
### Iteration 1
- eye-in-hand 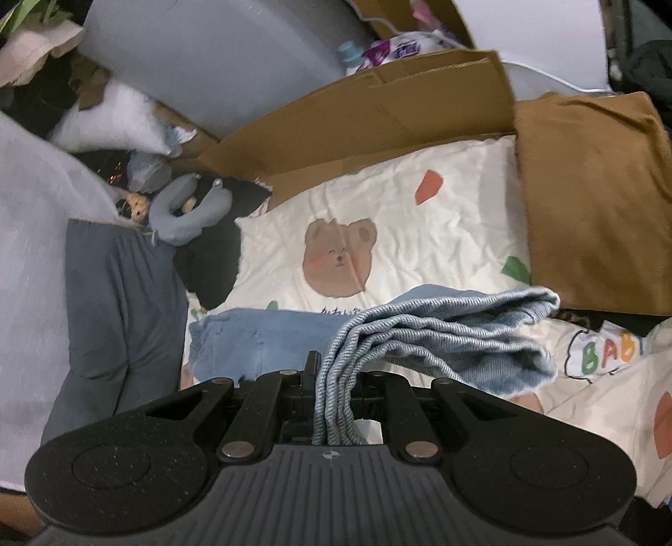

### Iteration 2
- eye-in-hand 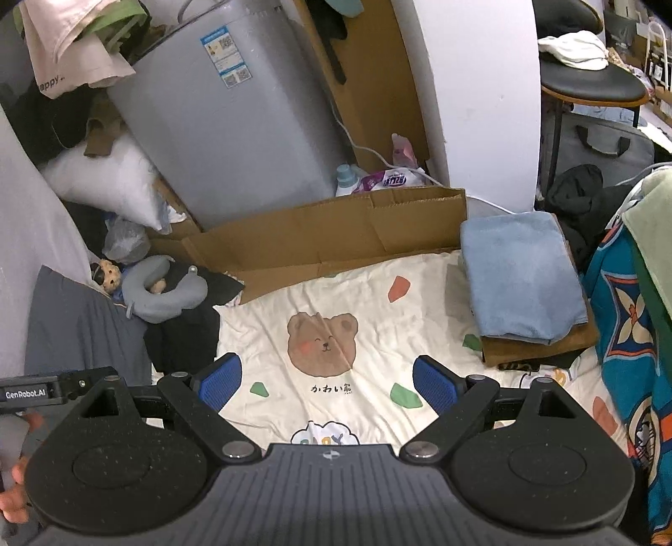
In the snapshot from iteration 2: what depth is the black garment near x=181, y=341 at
84.6 centimeters
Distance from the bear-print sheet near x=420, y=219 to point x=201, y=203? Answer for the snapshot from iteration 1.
65.2 centimeters
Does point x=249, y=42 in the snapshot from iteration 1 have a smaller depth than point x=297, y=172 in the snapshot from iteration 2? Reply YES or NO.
YES
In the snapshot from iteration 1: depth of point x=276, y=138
75.8 centimeters
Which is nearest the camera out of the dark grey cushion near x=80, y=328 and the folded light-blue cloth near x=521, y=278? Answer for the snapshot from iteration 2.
the folded light-blue cloth
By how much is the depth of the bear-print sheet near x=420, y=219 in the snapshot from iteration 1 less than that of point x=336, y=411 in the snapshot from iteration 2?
9.2 centimeters
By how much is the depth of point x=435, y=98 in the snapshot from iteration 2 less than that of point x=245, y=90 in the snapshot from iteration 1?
11.5 centimeters
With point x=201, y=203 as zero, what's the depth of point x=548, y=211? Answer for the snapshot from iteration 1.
-55.7 centimeters
